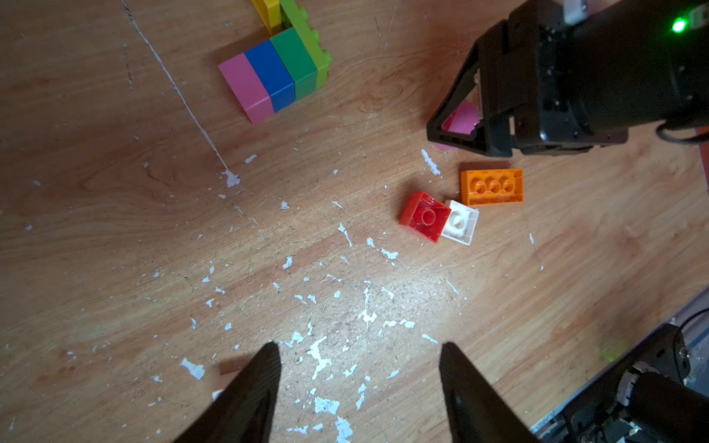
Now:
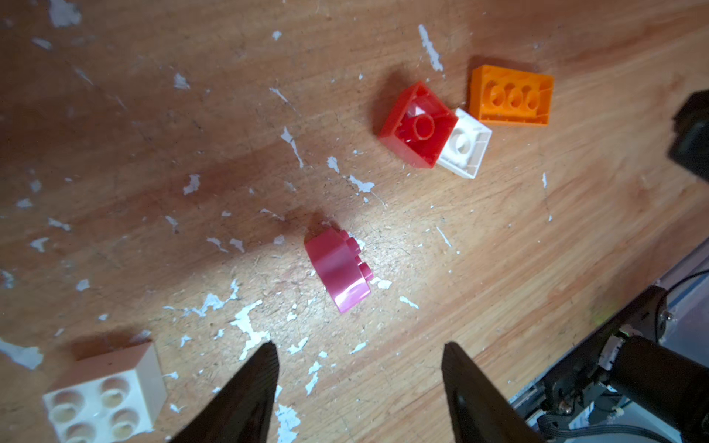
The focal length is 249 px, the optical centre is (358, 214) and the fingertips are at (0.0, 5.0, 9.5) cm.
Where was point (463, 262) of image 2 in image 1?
[471, 306]
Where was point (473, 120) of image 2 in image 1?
[464, 206]
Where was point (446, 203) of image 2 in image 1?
[451, 262]
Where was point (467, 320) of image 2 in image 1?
[479, 354]
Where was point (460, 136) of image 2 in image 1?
[456, 216]
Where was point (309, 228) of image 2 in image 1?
[356, 285]
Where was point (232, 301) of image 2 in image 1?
[308, 337]
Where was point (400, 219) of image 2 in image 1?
[418, 275]
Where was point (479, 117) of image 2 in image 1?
[468, 203]
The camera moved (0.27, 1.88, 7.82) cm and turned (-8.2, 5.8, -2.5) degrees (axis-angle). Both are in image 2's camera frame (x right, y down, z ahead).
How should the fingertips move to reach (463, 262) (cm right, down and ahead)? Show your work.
Same point in image 1: (471, 306)
Lens distortion: small
Corrected for the turn = (471, 306) rotated by (8.2, -5.8, 2.5) degrees = (435, 269)
Parallax in x = 435 - 463 = -28 px
Pixels from centre = 435 - 358 = 77 px
Depth = (focal length * move right - pixels from centre * move ahead) / parallax = (249 * 0.27 - 77 * 7.82) / (-28) = (67.23 - 602.14) / (-28) = -534.91 / (-28) = 19.1 cm
Right of the camera: about 8.1 cm
Down from the camera: about 3.4 cm
Offset = (right, down, depth) - fingertips = (8.1, 3.4, 19.1) - (0.0, 5.0, 9.5) = (8.1, -1.6, 9.6) cm
Between the fingers? no
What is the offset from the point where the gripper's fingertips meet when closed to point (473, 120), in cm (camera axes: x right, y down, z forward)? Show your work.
Same point in image 1: (464, 206)
Lens distortion: small, but non-square pixels can throw off triangulation
Depth: about 15.6 cm
Right of the camera: about 7.2 cm
Down from the camera: about -5.5 cm
Offset = (right, down, depth) - fingertips = (7.2, -5.5, 15.6) - (0.0, 5.0, 9.5) = (7.2, -10.5, 6.1) cm
Between the fingers? no
